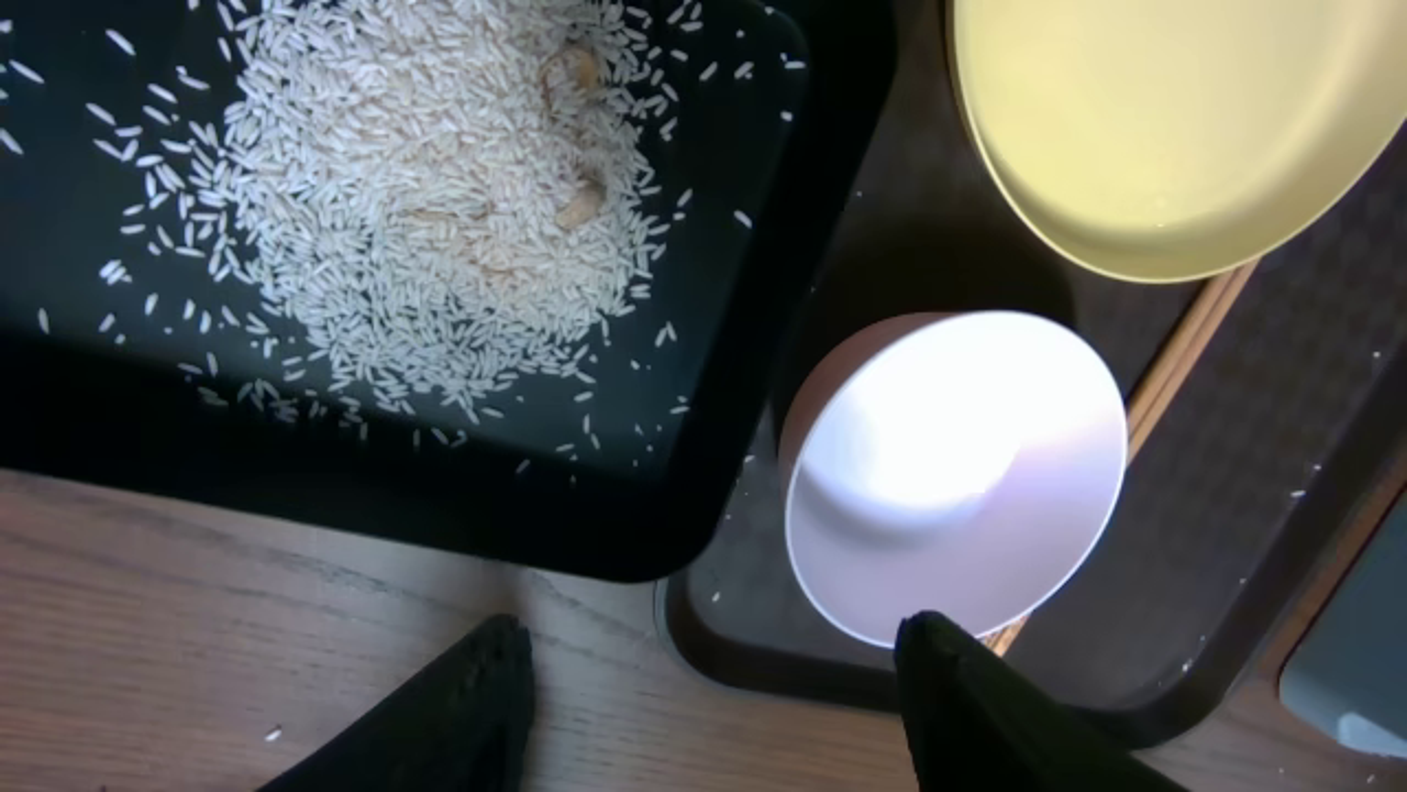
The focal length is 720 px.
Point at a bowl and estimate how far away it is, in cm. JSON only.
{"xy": [955, 447], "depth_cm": 27.2}
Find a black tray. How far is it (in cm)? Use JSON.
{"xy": [607, 515], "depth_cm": 24.8}
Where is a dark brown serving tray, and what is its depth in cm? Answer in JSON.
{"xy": [1282, 425], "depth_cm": 31.2}
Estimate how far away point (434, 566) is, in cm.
25.3
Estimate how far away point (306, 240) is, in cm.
20.6
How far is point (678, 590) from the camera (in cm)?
27.0
